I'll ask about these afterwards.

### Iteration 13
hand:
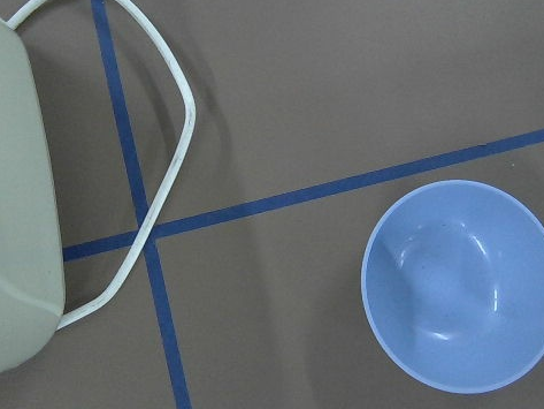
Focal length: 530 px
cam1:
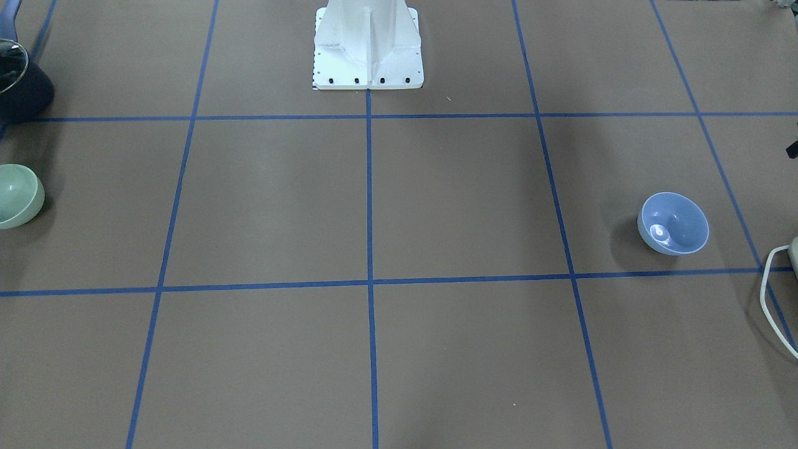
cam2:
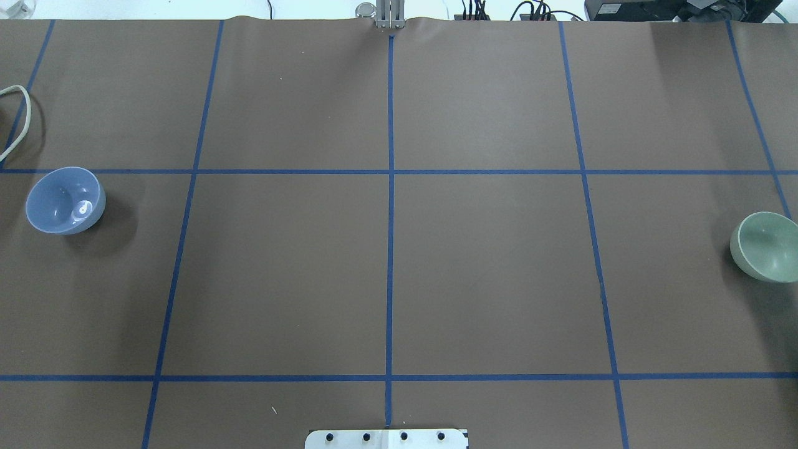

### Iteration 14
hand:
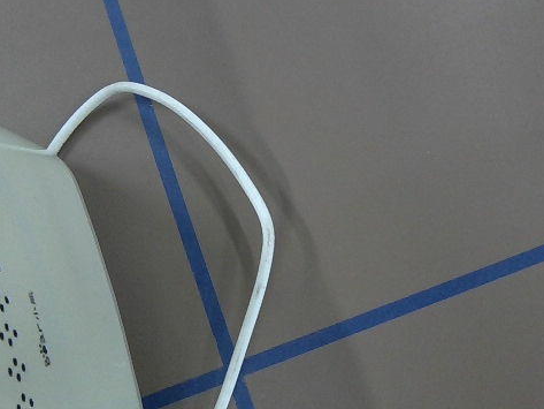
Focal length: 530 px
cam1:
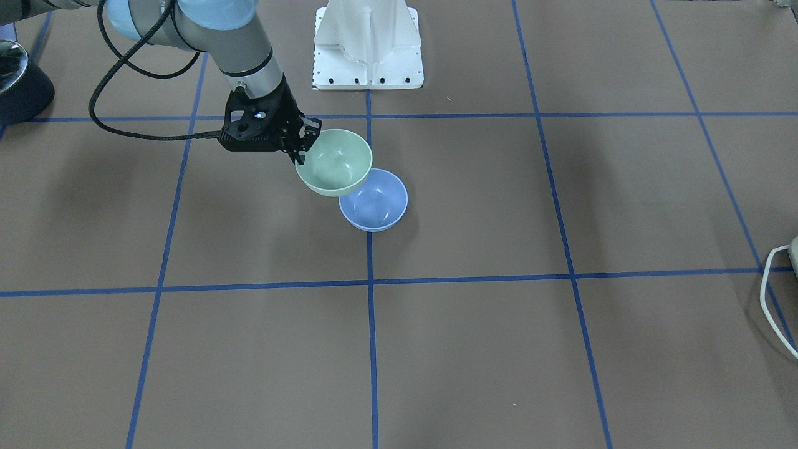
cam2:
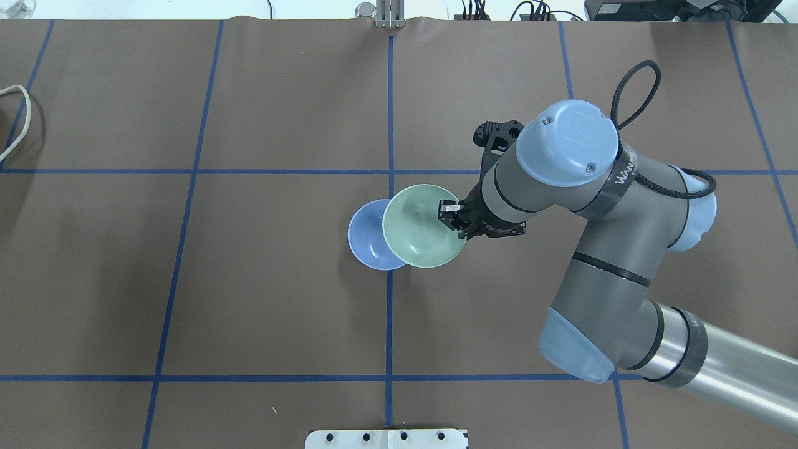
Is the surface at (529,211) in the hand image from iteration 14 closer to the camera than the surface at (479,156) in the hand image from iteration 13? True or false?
true
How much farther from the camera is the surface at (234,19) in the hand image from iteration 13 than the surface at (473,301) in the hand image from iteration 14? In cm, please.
7.8 centimeters
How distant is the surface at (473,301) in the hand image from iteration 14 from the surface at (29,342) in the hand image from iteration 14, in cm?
25.9 centimeters
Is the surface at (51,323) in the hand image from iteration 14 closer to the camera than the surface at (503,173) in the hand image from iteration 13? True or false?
true
